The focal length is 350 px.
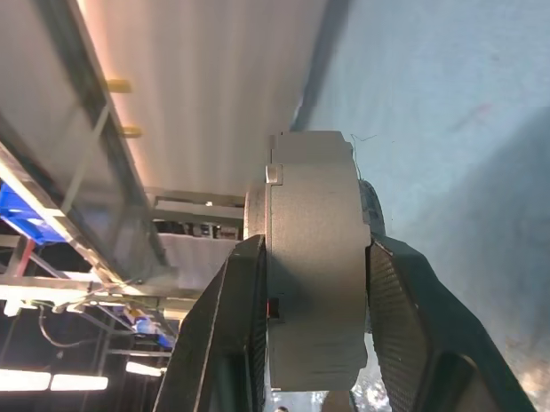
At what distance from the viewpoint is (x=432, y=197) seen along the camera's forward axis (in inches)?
8.22

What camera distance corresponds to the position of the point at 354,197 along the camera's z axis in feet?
0.30

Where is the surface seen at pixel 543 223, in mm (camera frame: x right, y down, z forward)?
(103, 7, 133)

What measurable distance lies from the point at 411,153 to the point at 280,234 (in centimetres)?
17.8

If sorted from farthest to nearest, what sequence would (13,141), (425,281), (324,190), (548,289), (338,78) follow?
1. (338,78)
2. (13,141)
3. (548,289)
4. (324,190)
5. (425,281)

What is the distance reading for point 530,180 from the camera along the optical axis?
5.56 inches

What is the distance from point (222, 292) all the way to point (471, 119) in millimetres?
168

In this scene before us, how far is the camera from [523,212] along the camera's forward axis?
14.3 cm

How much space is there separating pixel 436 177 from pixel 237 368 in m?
0.18

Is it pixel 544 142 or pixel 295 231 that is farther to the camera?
pixel 544 142

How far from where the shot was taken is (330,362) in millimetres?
92

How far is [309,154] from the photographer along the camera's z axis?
0.340 ft

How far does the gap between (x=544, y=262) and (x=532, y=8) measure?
0.349 ft

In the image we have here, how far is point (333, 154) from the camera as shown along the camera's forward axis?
10.4 cm

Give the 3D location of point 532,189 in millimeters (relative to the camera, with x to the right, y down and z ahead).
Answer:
(104, -7, 140)

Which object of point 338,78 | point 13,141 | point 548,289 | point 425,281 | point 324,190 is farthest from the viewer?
point 338,78

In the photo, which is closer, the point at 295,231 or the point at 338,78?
the point at 295,231

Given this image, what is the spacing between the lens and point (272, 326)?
8.8cm

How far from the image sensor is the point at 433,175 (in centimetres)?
21.0

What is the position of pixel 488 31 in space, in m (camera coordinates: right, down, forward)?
(0.106, -0.087, 0.173)

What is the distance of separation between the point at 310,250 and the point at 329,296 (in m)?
0.01

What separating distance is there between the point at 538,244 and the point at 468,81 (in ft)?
0.31

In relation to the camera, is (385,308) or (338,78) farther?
(338,78)
